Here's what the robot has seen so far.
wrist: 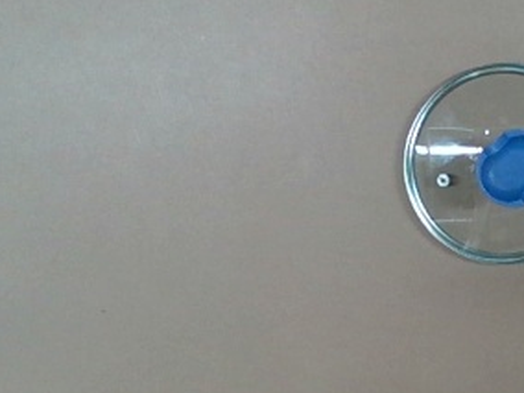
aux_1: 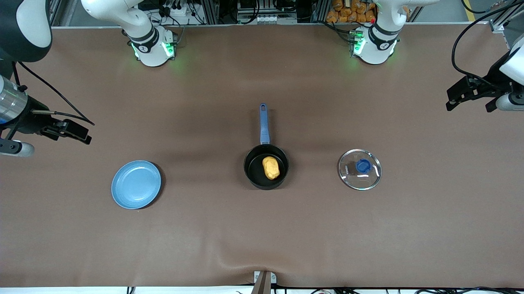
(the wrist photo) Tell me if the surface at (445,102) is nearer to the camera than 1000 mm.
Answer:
yes
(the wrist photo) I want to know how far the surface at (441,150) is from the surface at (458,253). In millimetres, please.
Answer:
91
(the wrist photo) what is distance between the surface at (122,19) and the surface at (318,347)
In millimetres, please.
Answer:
333
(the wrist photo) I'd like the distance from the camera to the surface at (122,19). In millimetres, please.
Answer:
642
